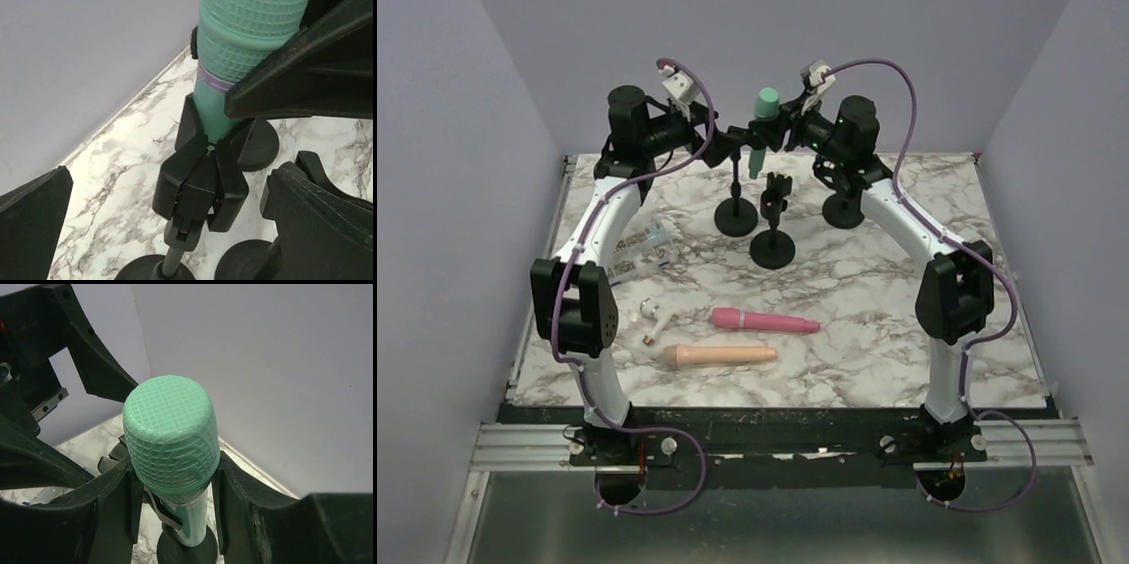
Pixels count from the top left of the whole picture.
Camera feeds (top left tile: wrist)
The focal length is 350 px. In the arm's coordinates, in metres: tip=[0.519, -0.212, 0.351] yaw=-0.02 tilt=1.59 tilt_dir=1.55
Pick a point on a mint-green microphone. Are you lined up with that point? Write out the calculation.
Mint-green microphone: pixel (254, 16)
Spot straight below the gripper: (172, 179)
Gap right in the image ≈ 0.032 m
Gap up in the image ≈ 0.039 m
Image right, in the arm's axes = (cos(yaw), sin(yaw)) = (cos(-0.02), sin(-0.02)) = (1.000, -0.020)
Image up, in the arm's axes = (-sin(yaw), cos(yaw)) = (0.020, 1.000)
Move = gap right · image right + gap up · image up = 0.032 · (1.000, -0.020) + 0.039 · (0.020, 1.000) = (0.033, 0.038) m
Target = tip + move = (0.519, -0.212) + (0.033, 0.038) = (0.552, -0.174) m
Distance to move = √(0.033² + 0.038²) = 0.050 m
Lined up (within 0.02 m)? 0.050 ≥ 0.02, so no
